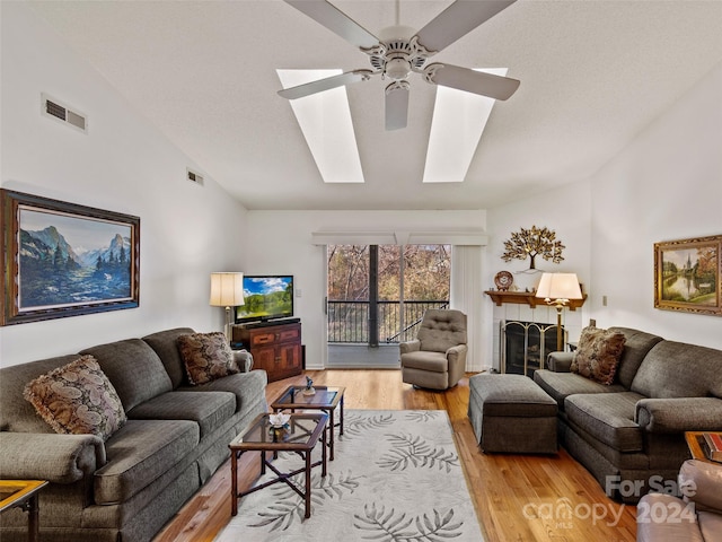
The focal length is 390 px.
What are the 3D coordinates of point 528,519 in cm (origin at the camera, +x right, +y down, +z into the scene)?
(101, 150, 232)

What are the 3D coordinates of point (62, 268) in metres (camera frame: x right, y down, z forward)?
(-2.07, -0.02, 2.67)

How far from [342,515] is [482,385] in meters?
1.71

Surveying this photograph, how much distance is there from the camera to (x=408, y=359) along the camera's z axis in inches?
190

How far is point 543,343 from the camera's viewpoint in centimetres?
514

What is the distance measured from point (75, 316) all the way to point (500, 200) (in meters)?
5.03

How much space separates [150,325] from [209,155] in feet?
6.29

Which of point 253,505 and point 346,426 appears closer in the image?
point 253,505

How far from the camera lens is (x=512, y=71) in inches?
115

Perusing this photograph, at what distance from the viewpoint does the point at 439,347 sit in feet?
16.9

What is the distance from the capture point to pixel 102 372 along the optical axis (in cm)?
258

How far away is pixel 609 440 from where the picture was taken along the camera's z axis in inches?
100

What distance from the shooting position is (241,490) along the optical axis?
2662 millimetres

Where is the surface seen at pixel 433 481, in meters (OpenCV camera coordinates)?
(0.52, 1.50, 2.75)

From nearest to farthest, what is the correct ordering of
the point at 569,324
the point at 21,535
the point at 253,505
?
the point at 21,535
the point at 253,505
the point at 569,324

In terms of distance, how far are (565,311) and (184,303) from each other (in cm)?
463

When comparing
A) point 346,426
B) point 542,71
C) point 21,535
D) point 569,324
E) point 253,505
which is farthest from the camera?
point 569,324

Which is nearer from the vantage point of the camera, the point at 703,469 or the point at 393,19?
the point at 703,469

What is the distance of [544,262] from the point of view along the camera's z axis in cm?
515

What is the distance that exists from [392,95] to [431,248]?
13.9ft

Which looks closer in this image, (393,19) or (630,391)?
(393,19)

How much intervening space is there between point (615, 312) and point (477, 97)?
2730 mm

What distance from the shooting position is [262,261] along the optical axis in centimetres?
603
